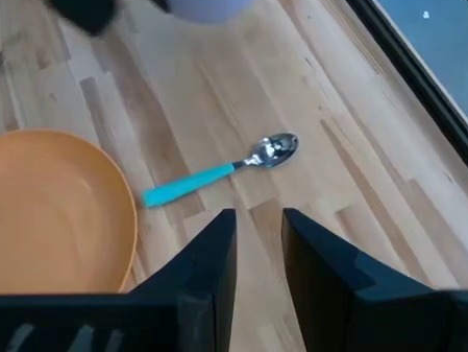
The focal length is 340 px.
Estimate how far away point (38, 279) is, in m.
0.36
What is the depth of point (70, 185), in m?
0.40
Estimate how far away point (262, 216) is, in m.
0.39
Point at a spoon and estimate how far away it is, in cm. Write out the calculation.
Position in the image: (273, 149)
Opposite edges: (148, 206), (297, 139)
Span in pixels = √((297 - 148)² + (206 - 139)²) = 163 px
Real span ≈ 19.8 cm
Distance from the camera = focal length × real span / span in pixels = 340 × 19.8 / 163 = 41.3 cm
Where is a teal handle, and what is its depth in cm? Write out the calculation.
Position in the image: (169, 191)
Opposite edges: (144, 201), (234, 169)
Span in pixels = √((234 - 144)² + (201 - 169)²) = 96 px
Real span ≈ 11.1 cm
Distance from the camera = focal length × real span / span in pixels = 340 × 11.1 / 96 = 39.3 cm
